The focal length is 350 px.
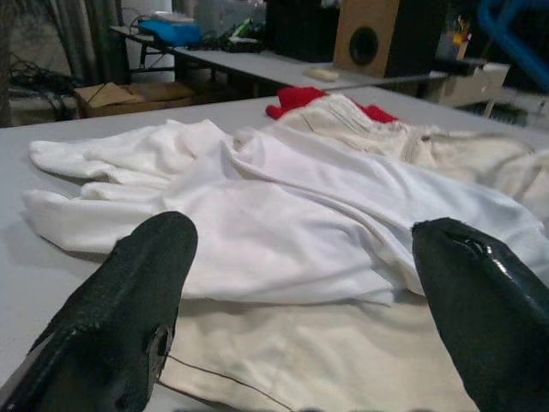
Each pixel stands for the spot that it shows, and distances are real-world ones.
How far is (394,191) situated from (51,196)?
279 mm

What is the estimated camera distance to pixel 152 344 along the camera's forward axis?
0.235 feet

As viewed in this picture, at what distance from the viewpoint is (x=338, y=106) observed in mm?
468

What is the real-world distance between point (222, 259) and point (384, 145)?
0.260 meters

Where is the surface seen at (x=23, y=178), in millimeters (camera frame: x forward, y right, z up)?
(357, -260, 30)

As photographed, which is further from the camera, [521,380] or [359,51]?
[359,51]

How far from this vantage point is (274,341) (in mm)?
204

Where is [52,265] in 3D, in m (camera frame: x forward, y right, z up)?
(0.261, -0.168, -0.044)

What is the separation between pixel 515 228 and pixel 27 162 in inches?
18.47

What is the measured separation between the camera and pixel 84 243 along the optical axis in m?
0.272

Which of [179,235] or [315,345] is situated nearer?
[179,235]

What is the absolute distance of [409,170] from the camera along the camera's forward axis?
29.7cm

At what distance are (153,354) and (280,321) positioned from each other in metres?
0.146

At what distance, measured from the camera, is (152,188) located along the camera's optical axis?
0.335 meters

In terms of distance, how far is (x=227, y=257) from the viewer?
0.228 metres

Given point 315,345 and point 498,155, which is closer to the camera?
point 315,345

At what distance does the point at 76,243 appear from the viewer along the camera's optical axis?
10.75 inches

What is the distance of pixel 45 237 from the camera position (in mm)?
284

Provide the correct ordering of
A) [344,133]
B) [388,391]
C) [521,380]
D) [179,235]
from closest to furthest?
[521,380] → [179,235] → [388,391] → [344,133]

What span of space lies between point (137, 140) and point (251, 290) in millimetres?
296

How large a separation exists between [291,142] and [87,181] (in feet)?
0.708

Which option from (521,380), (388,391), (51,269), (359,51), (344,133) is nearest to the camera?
(521,380)

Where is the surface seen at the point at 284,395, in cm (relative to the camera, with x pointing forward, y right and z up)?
(18.4, 0.4, -9.9)
